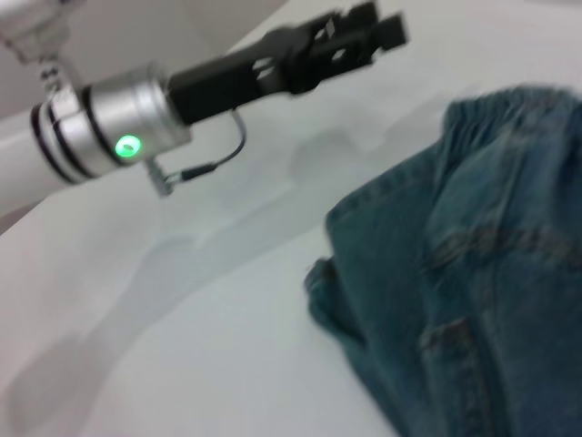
Question: What is the distance between the camera and the waist seen at (486, 108) (cm)? Roughly is fine.
Answer: It's 30 cm away.

Question: Which is more close to camera, the spot at (171, 248) or the spot at (364, 313)?
Answer: The spot at (364, 313) is closest.

Question: Give the depth of the spot at (30, 214) relative to the camera. [cm] Roughly is fine.
Answer: Roughly 71 cm from the viewpoint.

Question: Camera distance of the spot at (14, 317) (cm)? Roughly is fine.
Answer: The camera is 55 cm from the spot at (14, 317).

Question: Camera distance of the spot at (553, 69) (cm)? Roughly is fine.
Answer: Depth: 40 cm.

